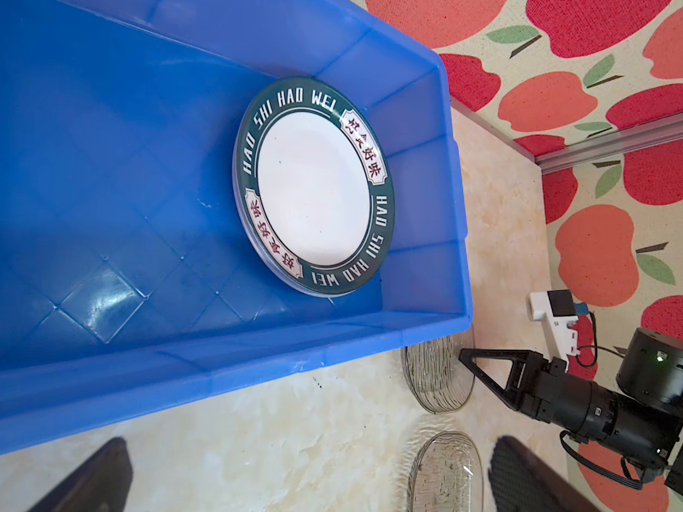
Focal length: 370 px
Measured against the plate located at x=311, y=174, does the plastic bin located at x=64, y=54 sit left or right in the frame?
left
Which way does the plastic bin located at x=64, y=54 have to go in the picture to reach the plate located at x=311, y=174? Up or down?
down
